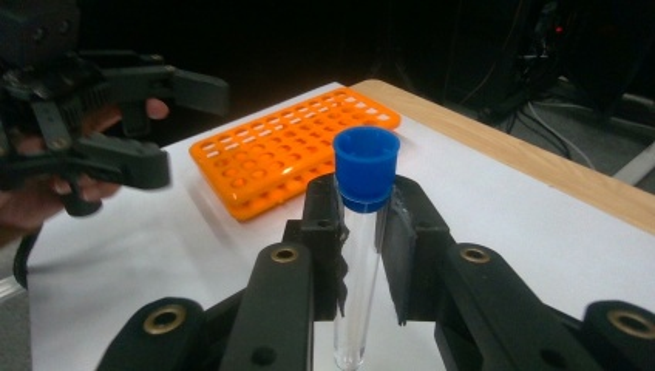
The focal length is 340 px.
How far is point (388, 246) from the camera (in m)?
0.089
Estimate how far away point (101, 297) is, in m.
0.307
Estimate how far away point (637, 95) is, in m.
1.677
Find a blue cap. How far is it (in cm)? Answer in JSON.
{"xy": [366, 144], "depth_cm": 7.4}
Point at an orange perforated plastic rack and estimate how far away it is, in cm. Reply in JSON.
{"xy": [260, 159], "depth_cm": 37.5}
